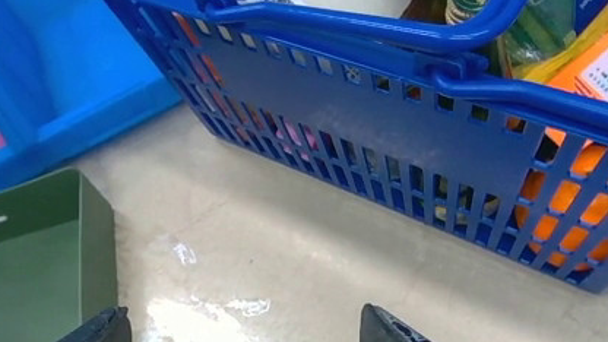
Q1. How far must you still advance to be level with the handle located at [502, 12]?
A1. 11.8 cm.

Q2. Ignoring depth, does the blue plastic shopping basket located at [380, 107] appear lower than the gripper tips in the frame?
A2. No.

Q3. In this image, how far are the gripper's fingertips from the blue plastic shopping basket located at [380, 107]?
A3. 18.8 cm.

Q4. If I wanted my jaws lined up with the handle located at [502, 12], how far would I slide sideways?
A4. Right by 9.4 cm.

